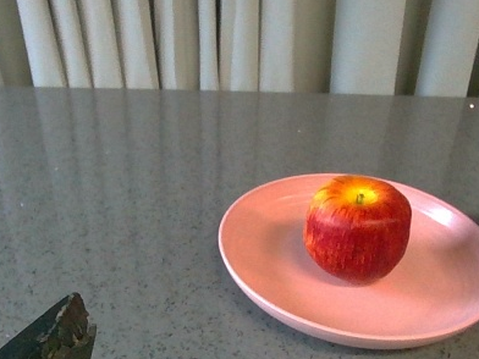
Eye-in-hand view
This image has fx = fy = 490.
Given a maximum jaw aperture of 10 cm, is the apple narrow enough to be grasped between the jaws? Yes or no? yes
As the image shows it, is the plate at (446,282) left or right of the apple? right
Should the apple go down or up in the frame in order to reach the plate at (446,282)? down
